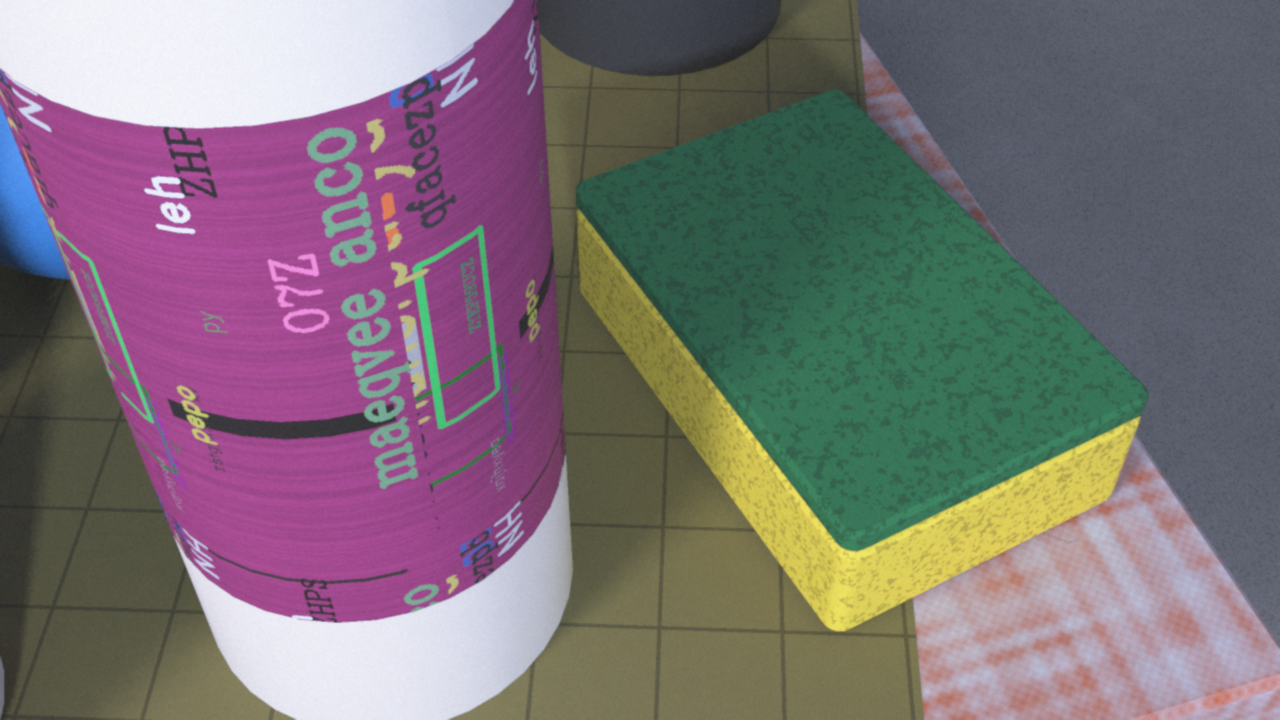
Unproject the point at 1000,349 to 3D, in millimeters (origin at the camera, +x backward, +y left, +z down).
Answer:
(-312, -74, -2)

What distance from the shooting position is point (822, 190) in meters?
0.345

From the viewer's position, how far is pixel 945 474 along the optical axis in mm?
290

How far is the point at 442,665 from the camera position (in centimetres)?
28.0

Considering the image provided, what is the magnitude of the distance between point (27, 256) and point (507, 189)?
0.580 feet

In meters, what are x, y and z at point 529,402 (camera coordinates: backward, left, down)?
(-0.251, 0.018, 0.007)

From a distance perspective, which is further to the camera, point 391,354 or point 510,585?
point 510,585

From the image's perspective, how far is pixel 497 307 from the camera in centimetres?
22.7

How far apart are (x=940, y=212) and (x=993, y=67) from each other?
1.172m

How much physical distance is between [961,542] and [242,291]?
163mm

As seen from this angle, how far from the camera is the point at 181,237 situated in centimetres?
19.5

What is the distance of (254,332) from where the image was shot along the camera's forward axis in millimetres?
208

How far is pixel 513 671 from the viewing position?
0.978 ft

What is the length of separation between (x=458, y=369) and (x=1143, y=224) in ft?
3.866

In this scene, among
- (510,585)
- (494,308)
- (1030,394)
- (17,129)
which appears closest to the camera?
(17,129)

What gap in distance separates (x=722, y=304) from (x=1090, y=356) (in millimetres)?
76

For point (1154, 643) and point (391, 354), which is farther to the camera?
point (1154, 643)

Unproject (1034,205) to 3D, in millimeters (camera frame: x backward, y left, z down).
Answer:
(-1322, -345, -135)

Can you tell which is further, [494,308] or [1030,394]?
[1030,394]

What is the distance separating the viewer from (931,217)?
0.339 meters

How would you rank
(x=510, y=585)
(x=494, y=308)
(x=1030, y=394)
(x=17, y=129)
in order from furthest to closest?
1. (x=1030, y=394)
2. (x=510, y=585)
3. (x=494, y=308)
4. (x=17, y=129)

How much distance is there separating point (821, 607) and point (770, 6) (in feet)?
0.656

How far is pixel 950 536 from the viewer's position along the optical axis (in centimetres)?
30.0
